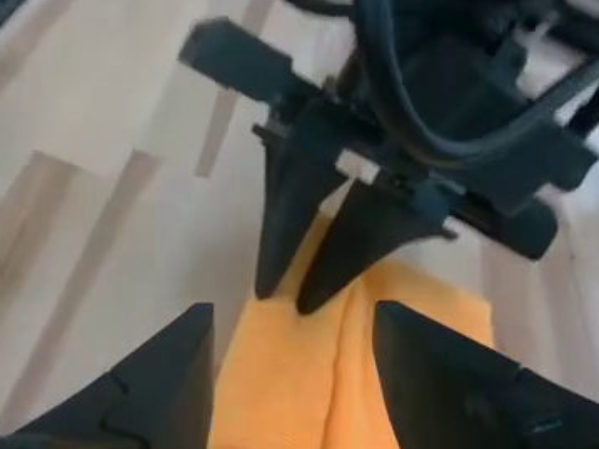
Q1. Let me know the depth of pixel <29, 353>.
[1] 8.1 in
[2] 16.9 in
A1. 1

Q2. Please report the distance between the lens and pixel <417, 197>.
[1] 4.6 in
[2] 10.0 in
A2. 2

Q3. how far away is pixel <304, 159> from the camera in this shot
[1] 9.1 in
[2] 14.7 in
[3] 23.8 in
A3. 1

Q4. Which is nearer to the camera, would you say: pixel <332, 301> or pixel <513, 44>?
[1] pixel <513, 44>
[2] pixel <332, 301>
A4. 1

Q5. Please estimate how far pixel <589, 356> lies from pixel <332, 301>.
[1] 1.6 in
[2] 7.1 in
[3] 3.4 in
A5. 2

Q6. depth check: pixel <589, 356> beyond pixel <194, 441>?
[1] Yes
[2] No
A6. 1

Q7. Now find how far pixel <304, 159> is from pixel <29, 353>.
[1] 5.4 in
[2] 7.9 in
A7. 1

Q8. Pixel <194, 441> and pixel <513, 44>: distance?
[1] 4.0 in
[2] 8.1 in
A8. 2

